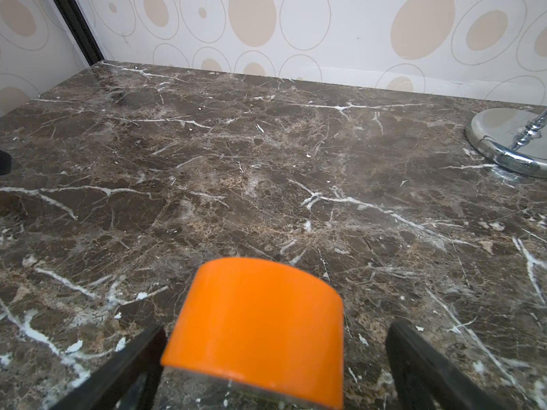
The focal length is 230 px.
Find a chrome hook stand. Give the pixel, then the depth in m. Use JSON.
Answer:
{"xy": [525, 146], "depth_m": 0.321}

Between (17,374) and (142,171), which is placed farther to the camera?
(142,171)

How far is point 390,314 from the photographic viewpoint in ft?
0.688

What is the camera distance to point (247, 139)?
14.84 inches

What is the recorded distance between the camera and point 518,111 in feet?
1.244

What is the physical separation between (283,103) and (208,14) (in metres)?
0.264

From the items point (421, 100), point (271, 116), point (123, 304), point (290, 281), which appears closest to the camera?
point (290, 281)

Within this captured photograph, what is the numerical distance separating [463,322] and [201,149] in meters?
0.372

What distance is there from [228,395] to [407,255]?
21.1 centimetres

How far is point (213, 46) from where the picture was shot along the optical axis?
542 millimetres

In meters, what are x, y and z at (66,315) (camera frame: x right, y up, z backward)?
(-0.190, -0.095, -0.215)

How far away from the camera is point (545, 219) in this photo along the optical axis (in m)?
0.270

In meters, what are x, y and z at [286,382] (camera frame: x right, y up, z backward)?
(0.003, -0.044, -0.061)

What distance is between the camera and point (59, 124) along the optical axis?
0.412 m

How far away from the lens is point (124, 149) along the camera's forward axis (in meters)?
0.366

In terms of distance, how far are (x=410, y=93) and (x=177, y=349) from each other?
56.4cm

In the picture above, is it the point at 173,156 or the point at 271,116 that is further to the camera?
the point at 271,116

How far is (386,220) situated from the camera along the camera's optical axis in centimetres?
27.4
